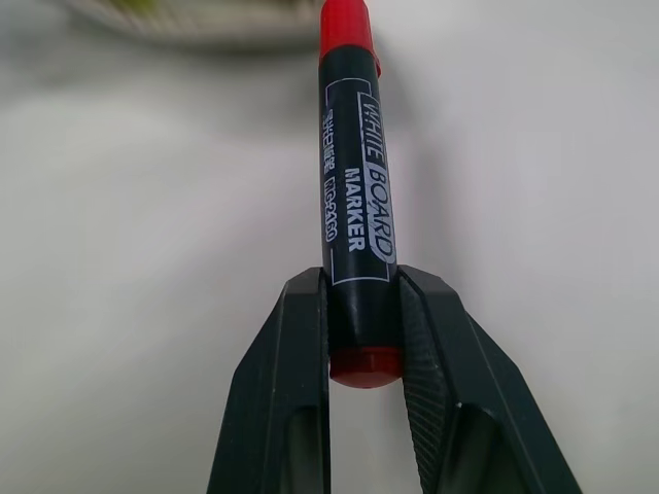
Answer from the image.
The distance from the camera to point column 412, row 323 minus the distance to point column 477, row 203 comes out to -88 mm.
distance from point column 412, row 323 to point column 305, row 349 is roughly 24 mm
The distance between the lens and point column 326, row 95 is 118 mm.
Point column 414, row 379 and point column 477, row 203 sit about 111 mm from each other.
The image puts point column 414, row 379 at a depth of 75 mm.
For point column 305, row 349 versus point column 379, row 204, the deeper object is point column 379, row 204.
